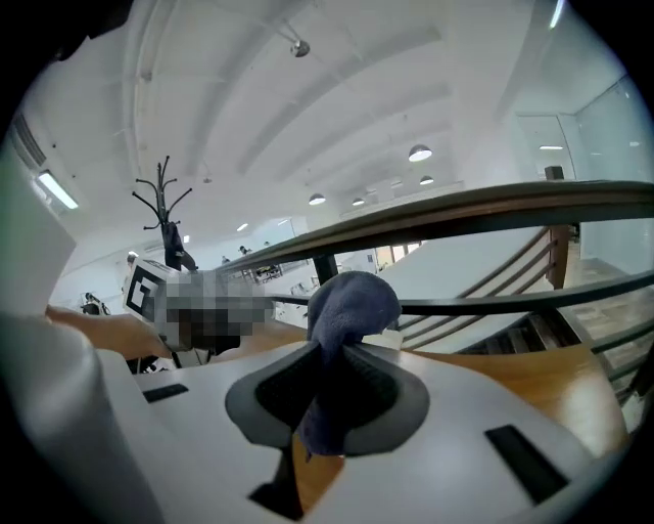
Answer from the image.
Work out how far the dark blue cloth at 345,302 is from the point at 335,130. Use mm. Around 5556 mm, point to point.
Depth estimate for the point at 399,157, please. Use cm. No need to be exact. Roughly 495 cm.
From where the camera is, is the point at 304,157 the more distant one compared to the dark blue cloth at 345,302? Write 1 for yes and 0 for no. 1
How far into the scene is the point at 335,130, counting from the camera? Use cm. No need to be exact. Depth: 380 cm.
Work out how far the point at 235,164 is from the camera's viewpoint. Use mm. The point at 235,164 sits about 3962 mm away.
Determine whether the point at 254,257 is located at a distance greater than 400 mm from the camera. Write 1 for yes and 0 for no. 1
